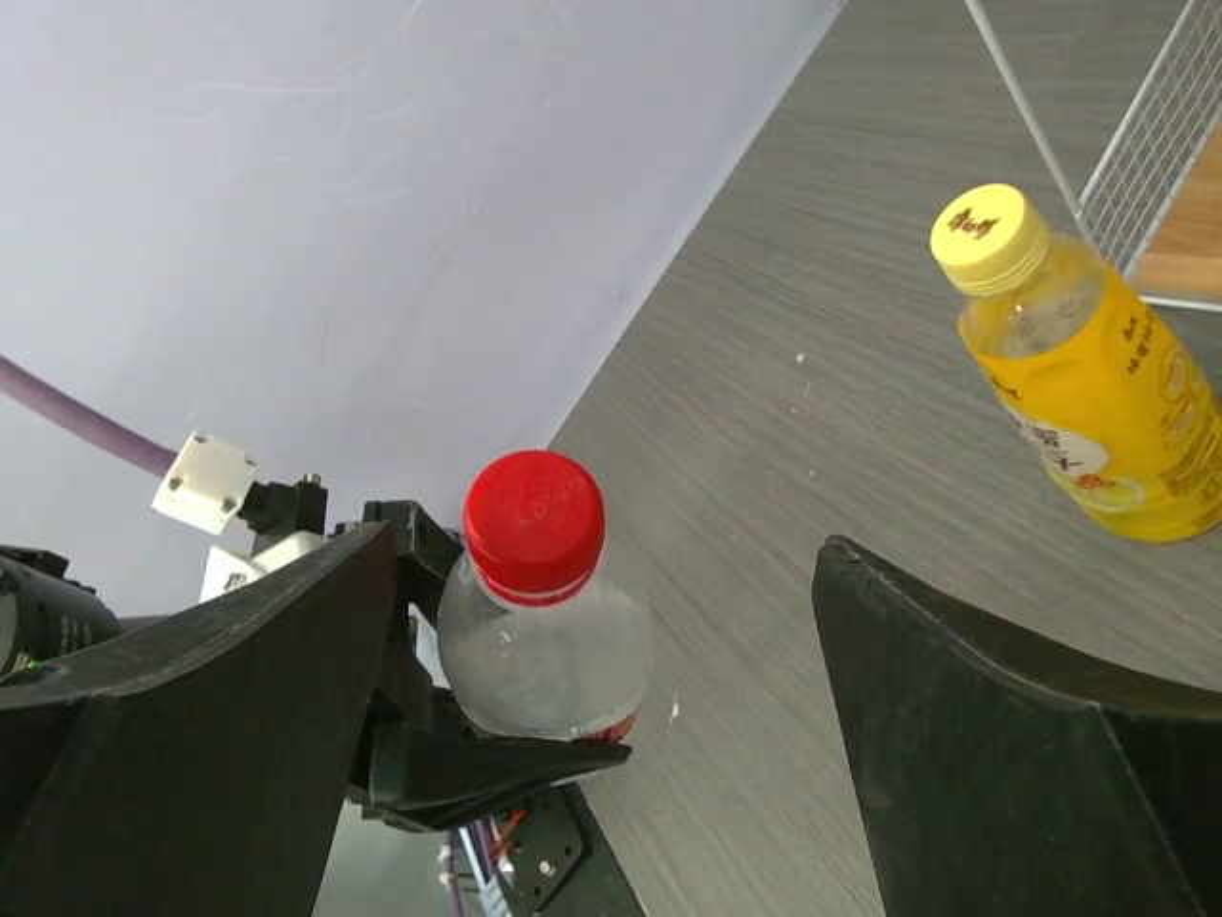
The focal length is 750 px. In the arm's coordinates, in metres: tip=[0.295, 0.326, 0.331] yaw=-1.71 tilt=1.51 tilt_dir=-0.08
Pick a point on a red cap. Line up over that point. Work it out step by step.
Red cap: pixel (531, 514)
Where the gripper would land: (1086, 789)
Error right in the picture ≈ -0.015 m
Error up in the picture ≈ 0.012 m
Picture right, in the arm's axes = (cos(yaw), sin(yaw)) = (cos(-1.71), sin(-1.71)) = (-0.139, -0.990)
Picture up, in the arm's axes = (-sin(yaw), cos(yaw)) = (0.990, -0.139)
Move = error right × picture right + error up × picture up = -0.015 × (-0.139, -0.990) + 0.012 × (0.990, -0.139) = (0.014, 0.013) m
New position = tip + move = (0.295, 0.326) + (0.014, 0.013) = (0.309, 0.339) m
Distance to move = √(0.014² + 0.013²) = 0.019 m
Already lined up (within 0.02 m)? 0.019 < 0.02, so yes
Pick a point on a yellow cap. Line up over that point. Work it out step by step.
Yellow cap: pixel (990, 237)
Where the gripper would land: (1086, 789)
Error right in the picture ≈ 0.075 m (measured in the arm's xy plane; from this camera angle, the point appears left of the landing spot)
Error up in the picture ≈ 0.112 m
Picture right, in the arm's axes = (cos(yaw), sin(yaw)) = (cos(-1.71), sin(-1.71)) = (-0.139, -0.990)
Picture up, in the arm's axes = (-sin(yaw), cos(yaw)) = (0.990, -0.139)
Move = error right × picture right + error up × picture up = 0.075 × (-0.139, -0.990) + 0.112 × (0.990, -0.139) = (0.100, -0.090) m
New position = tip + move = (0.295, 0.326) + (0.100, -0.090) = (0.395, 0.236) m
Distance to move = √(0.100² + (-0.090)²) = 0.135 m
Already lined up (within 0.02 m)? 0.135 ≥ 0.02, so no
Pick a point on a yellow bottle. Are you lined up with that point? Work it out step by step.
Yellow bottle: pixel (1096, 383)
Where the gripper would land: (1086, 789)
Error right in the picture ≈ 0.079 m
Error up in the picture ≈ 0.097 m
Picture right, in the arm's axes = (cos(yaw), sin(yaw)) = (cos(-1.71), sin(-1.71)) = (-0.139, -0.990)
Picture up, in the arm's axes = (-sin(yaw), cos(yaw)) = (0.990, -0.139)
Move = error right × picture right + error up × picture up = 0.079 × (-0.139, -0.990) + 0.097 × (0.990, -0.139) = (0.085, -0.092) m
New position = tip + move = (0.295, 0.326) + (0.085, -0.092) = (0.380, 0.234) m
Distance to move = √(0.085² + (-0.092)²) = 0.125 m
Lined up (within 0.02 m)? 0.125 ≥ 0.02, so no
